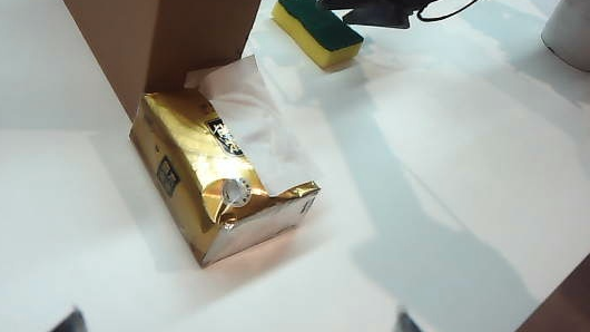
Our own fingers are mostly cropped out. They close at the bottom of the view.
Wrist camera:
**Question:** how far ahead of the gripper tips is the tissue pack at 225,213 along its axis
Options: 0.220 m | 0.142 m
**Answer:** 0.220 m

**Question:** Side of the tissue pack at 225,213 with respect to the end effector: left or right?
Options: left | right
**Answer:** left

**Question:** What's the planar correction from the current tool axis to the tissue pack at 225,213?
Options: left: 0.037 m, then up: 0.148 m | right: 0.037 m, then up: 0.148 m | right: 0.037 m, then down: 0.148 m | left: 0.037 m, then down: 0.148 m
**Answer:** left: 0.037 m, then down: 0.148 m

